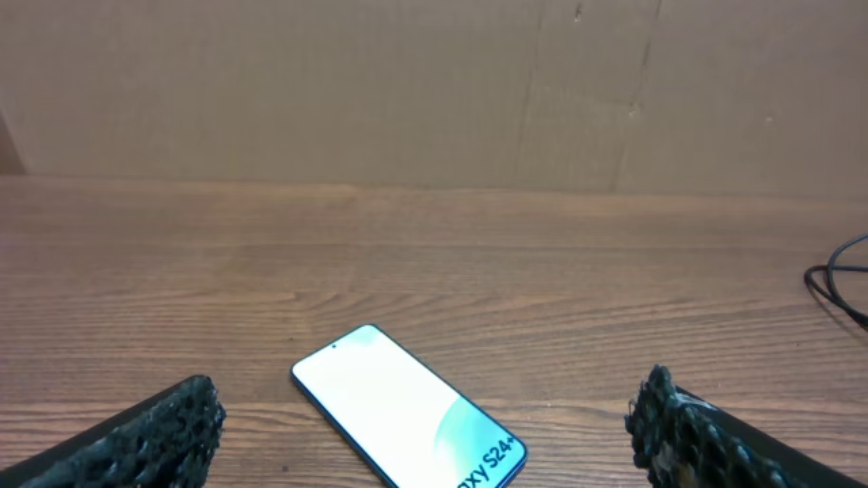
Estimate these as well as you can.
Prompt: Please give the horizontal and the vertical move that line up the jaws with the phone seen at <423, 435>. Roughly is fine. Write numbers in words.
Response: left by zero inches; down by six inches

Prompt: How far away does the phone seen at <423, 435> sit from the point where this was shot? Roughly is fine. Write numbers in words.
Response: eleven inches

